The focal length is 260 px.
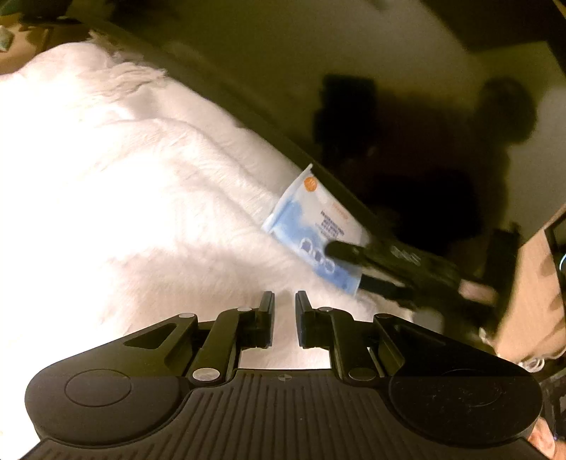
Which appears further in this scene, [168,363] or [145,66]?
[145,66]

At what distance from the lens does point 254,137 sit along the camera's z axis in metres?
0.27

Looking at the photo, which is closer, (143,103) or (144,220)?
(144,220)

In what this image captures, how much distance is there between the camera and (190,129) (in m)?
0.23

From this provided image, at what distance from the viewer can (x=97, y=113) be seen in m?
0.17

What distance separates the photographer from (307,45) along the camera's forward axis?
197 millimetres

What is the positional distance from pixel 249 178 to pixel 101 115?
0.15 meters

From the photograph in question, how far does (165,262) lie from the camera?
6.24 inches

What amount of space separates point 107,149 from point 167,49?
0.15m

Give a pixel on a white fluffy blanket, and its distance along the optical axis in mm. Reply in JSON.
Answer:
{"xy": [124, 184], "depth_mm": 171}

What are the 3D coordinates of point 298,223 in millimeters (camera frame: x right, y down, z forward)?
(13, -14, 255)

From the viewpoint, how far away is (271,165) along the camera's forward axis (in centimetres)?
26.5

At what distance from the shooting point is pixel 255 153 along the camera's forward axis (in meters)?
0.26

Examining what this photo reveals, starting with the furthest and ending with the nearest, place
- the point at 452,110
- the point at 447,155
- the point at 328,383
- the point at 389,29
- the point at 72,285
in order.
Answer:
the point at 447,155 → the point at 452,110 → the point at 389,29 → the point at 72,285 → the point at 328,383

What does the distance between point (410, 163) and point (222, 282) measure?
0.673 feet

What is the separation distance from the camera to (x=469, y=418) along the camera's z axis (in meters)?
0.04

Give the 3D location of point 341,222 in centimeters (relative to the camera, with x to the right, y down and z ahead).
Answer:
(5.9, -1.7, 27.4)

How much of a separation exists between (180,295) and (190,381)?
10.6 cm
